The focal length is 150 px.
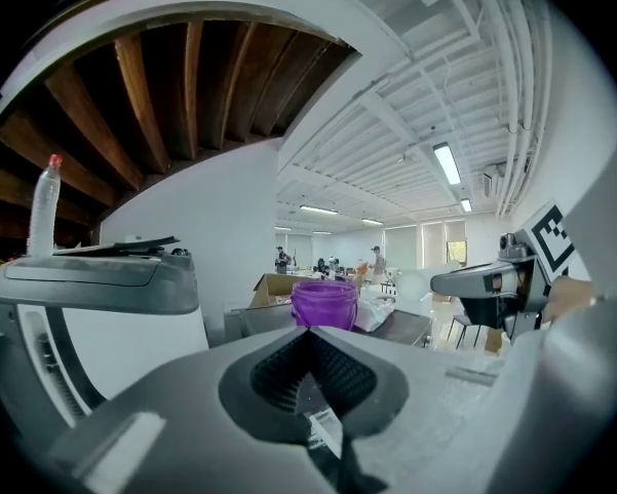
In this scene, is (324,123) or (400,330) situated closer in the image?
(400,330)

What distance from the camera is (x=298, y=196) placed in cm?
378.4

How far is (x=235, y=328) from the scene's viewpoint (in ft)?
3.160

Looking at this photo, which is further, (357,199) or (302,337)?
(357,199)

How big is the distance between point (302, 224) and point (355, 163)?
9.112ft

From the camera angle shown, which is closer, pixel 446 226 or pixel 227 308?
pixel 227 308

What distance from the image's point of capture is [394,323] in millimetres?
480

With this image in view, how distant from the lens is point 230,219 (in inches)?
54.35

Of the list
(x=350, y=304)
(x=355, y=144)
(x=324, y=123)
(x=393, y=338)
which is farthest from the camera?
(x=355, y=144)

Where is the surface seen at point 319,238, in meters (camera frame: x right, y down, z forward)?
(0.384, -0.279, 5.232)

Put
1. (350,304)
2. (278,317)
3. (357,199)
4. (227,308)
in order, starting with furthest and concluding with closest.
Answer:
(357,199)
(227,308)
(278,317)
(350,304)

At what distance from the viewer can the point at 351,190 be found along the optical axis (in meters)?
3.215

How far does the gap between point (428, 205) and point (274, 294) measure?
4709 mm

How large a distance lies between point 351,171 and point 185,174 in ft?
8.133

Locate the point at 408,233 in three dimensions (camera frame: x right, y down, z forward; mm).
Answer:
(3211, -441, 4515)

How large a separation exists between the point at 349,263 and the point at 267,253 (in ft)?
11.911

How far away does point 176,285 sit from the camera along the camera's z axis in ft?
0.843

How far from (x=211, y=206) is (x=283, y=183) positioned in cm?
207.6

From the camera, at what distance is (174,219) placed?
1.073m

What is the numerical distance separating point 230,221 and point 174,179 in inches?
25.89

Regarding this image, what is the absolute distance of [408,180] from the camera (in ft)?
8.553

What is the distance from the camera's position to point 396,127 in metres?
1.251

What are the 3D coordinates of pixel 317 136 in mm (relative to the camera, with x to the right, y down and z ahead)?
(104, -1206, 1478)
